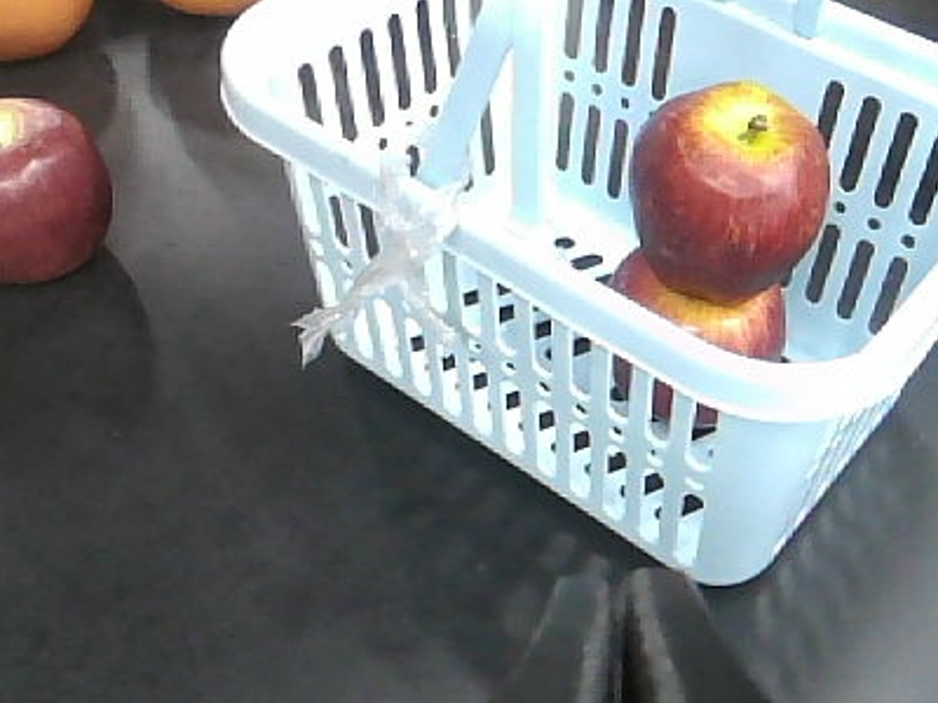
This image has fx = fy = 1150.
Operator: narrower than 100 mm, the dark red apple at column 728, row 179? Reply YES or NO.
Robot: YES
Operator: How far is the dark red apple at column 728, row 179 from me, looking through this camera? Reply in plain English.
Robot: Relative to the camera, the dark red apple at column 728, row 179 sits at a depth of 394 mm.
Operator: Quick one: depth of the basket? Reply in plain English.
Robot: From where the picture was taken, the basket is about 326 mm away.
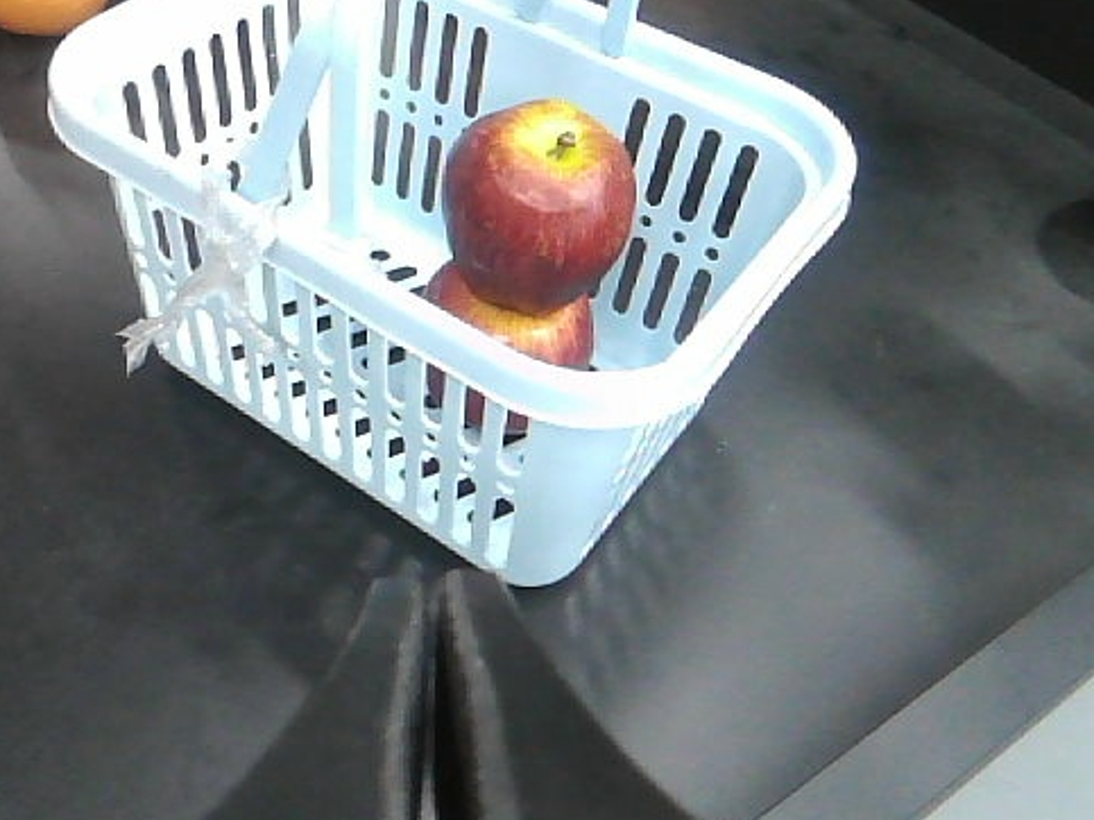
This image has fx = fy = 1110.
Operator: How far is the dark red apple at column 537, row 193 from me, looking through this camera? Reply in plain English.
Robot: Relative to the camera, the dark red apple at column 537, row 193 sits at a depth of 394 mm.
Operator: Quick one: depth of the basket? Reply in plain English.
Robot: From where the picture was taken, the basket is about 486 mm away.
